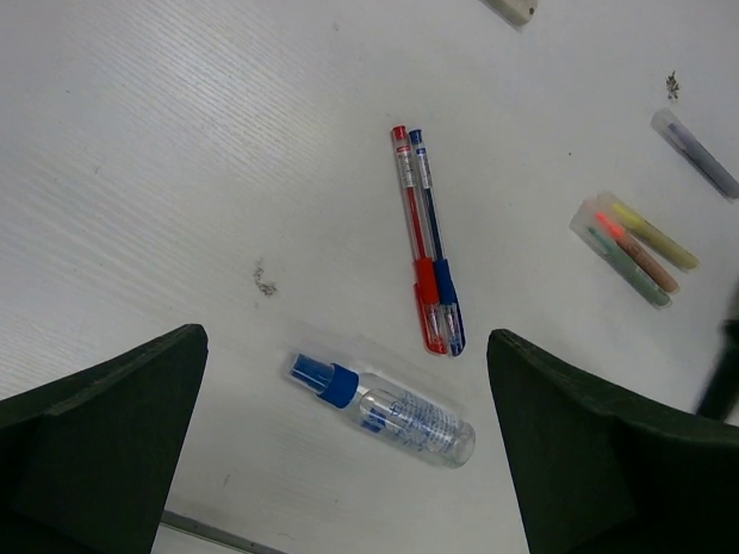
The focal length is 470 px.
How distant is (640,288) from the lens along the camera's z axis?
0.37 metres

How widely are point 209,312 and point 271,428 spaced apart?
7.9cm

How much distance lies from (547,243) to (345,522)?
0.780ft

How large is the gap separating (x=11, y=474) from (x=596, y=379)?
0.351ft

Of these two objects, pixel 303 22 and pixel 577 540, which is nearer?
pixel 577 540

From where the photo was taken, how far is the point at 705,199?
39.6cm

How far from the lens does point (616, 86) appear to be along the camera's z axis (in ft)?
1.16

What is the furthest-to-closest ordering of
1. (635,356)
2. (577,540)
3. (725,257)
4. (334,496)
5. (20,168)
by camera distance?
(725,257) > (635,356) > (334,496) > (20,168) > (577,540)

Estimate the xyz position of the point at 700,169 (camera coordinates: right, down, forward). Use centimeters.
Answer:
(27.7, -9.0, 39.2)

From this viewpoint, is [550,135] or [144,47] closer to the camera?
[144,47]

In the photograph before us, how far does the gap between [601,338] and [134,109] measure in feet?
1.17

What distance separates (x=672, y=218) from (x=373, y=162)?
10.46 inches

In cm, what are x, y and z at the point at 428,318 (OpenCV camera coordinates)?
(3.8, 2.7, 30.3)

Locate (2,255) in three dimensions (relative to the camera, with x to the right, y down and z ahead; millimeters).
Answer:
(-181, -11, 224)

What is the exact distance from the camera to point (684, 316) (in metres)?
0.40

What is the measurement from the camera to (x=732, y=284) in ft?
1.36

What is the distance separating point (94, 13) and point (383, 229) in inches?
7.50

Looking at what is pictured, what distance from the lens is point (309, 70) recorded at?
27.1 centimetres

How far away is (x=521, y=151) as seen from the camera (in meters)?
0.33

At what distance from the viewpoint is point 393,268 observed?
0.30 metres

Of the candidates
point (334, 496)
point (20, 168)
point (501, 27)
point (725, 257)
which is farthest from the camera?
point (725, 257)

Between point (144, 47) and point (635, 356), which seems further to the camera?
point (635, 356)

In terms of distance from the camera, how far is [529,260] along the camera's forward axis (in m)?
0.34
